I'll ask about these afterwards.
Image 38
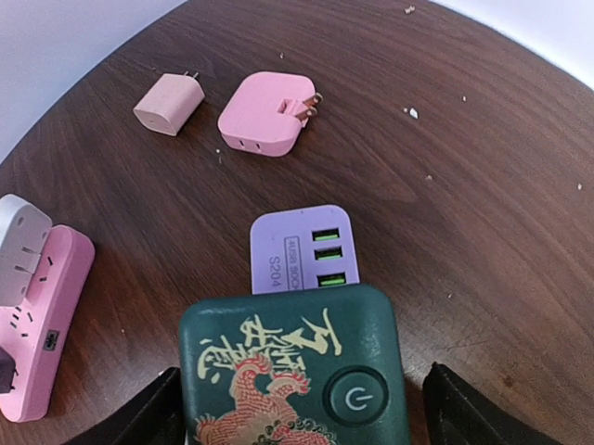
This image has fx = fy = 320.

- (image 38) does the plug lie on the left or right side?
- Left
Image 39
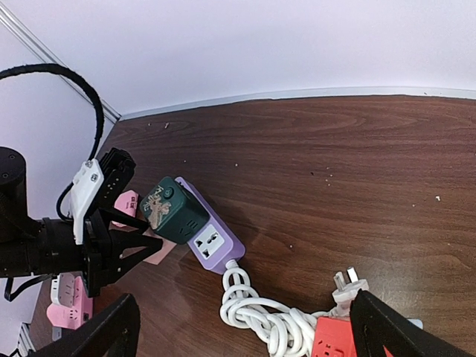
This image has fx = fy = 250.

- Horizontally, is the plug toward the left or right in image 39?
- Right
